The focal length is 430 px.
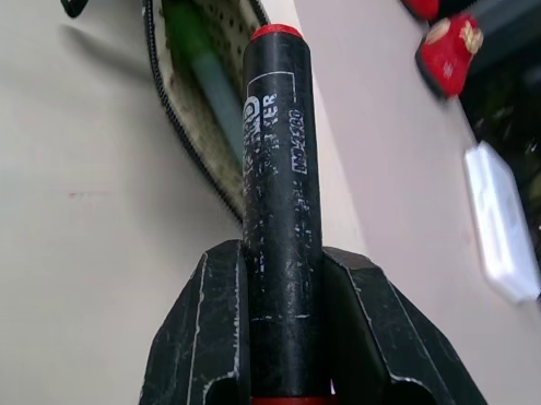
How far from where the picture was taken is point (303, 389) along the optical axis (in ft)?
0.26

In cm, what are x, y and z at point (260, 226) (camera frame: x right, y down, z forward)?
(-0.2, 0.5, 9.4)

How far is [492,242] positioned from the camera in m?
0.52

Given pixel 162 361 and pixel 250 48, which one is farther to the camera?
pixel 250 48

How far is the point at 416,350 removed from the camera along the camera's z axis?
0.06 m

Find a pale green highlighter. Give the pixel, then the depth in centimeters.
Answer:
(199, 64), 21.0 centimeters

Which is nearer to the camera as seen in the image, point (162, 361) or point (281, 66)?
point (162, 361)

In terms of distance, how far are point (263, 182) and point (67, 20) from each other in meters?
0.17

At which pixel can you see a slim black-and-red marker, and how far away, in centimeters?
(279,188), 9.7 centimeters

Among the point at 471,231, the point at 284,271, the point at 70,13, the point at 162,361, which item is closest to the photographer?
the point at 162,361

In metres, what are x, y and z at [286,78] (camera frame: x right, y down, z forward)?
(0.004, -0.031, 0.109)

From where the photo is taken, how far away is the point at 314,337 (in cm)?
8.2

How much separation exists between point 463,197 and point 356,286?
0.55 meters

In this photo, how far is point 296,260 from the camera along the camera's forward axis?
0.09 meters

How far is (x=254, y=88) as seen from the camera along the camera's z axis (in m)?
0.11

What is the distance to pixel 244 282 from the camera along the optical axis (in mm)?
78

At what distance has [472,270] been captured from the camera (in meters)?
0.50

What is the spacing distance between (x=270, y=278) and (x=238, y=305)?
0.057 feet
